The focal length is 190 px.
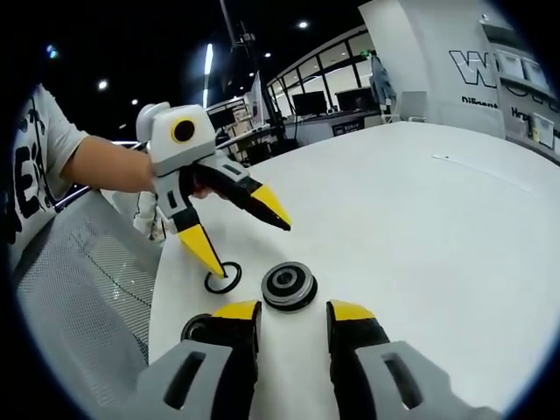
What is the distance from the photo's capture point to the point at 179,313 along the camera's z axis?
0.15 m

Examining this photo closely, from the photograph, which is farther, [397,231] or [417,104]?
[417,104]

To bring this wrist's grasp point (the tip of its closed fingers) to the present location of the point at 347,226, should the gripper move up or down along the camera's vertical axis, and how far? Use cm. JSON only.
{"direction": "up", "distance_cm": 4.9}

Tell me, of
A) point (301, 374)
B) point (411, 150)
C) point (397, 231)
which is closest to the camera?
point (301, 374)

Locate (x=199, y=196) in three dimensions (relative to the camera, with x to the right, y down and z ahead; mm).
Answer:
(-123, -26, 238)

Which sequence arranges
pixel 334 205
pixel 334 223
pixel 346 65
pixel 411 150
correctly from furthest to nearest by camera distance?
pixel 346 65 > pixel 411 150 > pixel 334 205 > pixel 334 223

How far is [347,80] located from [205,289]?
3.34 metres

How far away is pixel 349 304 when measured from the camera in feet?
0.31

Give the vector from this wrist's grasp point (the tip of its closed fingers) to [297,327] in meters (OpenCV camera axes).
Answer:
(0.002, 0.021, -0.007)

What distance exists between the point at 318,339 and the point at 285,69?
4310mm

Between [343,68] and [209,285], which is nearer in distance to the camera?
[209,285]

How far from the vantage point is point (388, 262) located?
14.3cm

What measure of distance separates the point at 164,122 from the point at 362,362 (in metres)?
0.22

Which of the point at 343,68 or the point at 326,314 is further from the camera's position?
the point at 343,68

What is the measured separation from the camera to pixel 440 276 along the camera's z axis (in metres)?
0.11

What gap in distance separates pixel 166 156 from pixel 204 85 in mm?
3998

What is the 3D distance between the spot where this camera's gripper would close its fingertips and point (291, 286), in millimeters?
11

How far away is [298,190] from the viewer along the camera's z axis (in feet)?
1.09

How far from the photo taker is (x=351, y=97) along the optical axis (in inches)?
80.05

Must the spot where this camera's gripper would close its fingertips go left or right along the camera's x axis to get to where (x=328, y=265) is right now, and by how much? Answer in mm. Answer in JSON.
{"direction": "right", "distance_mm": 33}

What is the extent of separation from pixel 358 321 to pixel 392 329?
0.05 m

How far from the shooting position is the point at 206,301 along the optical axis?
16.1 cm

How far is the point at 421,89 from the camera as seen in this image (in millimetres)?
1164

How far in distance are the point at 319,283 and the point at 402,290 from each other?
0.07 m

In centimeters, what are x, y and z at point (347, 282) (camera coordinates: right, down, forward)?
(4.9, 5.5, 14.2)

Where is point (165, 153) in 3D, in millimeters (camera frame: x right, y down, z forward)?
(-121, -61, 148)

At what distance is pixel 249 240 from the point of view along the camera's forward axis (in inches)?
9.38
